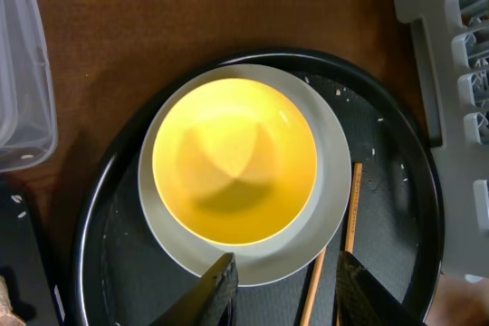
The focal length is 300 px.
required lateral move for the black tray at <130, 282> ... Left
axial distance tip to the black tray at <130, 282> ... 9.1cm
Up/down to aim the fingers at the black tray at <130, 282> (camera frame) ... Down
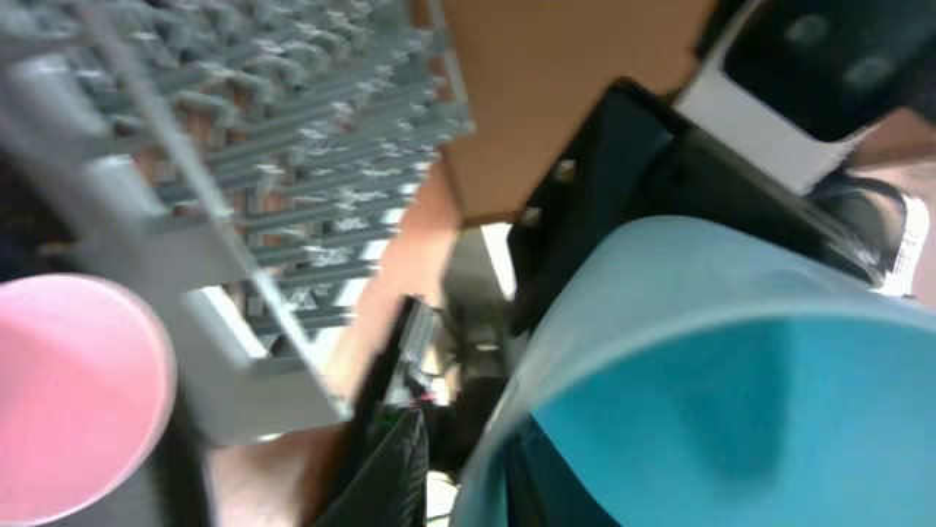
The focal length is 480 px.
required lateral move for the pink cup ... Left
axial distance tip to the pink cup ... 7.6cm
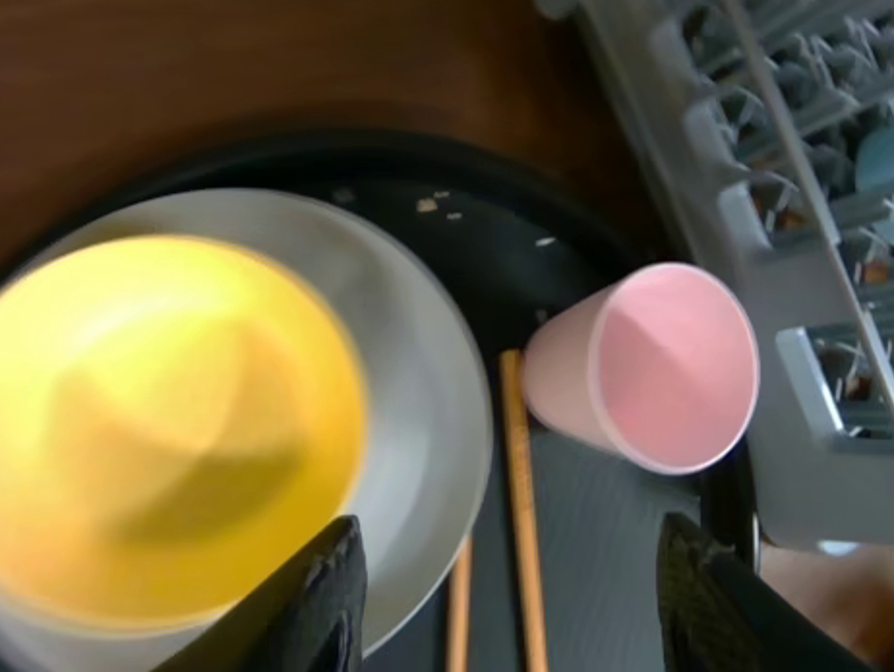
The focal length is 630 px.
required lateral move for the pink cup ... Right
axial distance tip to the pink cup ... 16.9cm
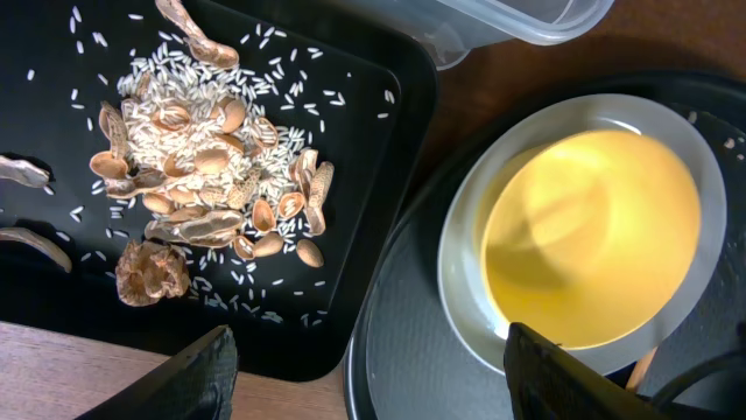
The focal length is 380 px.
required lateral move for the grey-white plate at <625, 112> ... Right
axial distance tip to the black tray at <65, 303> ... 8.6cm
